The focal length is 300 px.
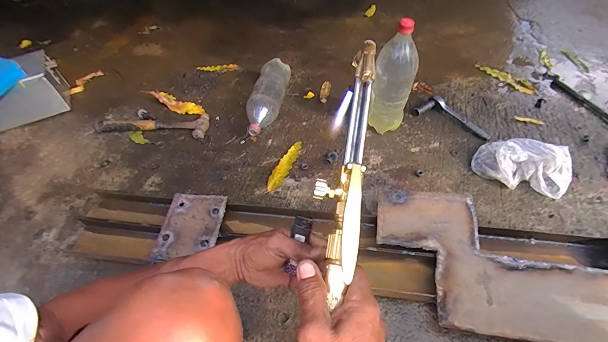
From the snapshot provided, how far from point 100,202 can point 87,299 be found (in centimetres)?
47.0

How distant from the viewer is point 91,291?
1.148 feet

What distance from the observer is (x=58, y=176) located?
0.797 metres

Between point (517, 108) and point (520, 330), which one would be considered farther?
point (517, 108)

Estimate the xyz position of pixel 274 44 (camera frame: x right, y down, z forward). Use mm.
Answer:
(-105, -457, 1099)

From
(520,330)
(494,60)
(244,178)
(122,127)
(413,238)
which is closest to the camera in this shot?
(520,330)

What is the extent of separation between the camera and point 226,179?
0.783m

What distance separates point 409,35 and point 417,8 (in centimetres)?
70.4

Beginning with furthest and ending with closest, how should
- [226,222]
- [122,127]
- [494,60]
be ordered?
1. [494,60]
2. [122,127]
3. [226,222]

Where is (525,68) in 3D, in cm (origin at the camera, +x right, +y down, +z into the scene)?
(68.1, -31.6, 93.1)

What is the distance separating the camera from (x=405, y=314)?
56.0 cm

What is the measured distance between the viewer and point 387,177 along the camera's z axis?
2.445 ft

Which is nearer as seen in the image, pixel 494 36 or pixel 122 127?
pixel 122 127

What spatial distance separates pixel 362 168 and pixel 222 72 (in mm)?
900

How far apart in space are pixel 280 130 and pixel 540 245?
656 mm

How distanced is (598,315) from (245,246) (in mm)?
561

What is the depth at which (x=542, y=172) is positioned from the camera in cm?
66.5

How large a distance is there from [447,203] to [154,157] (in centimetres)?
74.9

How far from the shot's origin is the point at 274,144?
843mm

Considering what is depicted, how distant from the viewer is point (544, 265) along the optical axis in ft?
1.744

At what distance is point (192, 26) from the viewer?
3.670ft

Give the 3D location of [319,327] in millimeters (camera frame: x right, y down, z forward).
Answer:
(12, 123, 237)
